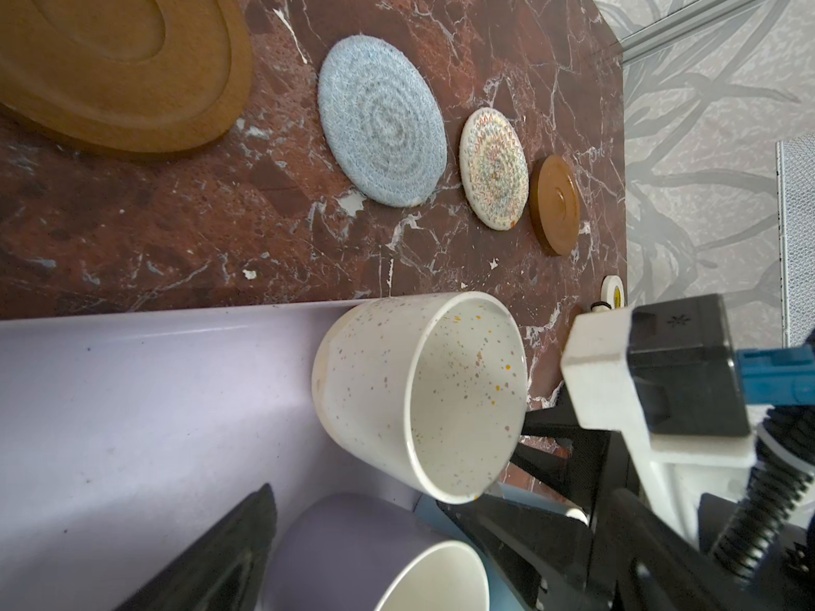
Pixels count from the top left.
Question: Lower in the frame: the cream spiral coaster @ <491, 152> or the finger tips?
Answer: the finger tips

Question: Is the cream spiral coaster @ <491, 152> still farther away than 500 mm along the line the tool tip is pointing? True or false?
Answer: false

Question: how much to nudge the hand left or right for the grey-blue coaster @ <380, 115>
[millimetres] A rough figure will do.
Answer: left: 37 mm

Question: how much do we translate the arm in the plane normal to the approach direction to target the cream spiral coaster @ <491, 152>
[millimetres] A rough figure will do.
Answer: right: 53 mm, up: 64 mm

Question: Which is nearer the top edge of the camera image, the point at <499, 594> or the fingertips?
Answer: the fingertips

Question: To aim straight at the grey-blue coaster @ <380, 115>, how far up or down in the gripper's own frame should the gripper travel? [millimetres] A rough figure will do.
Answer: up: 92 mm

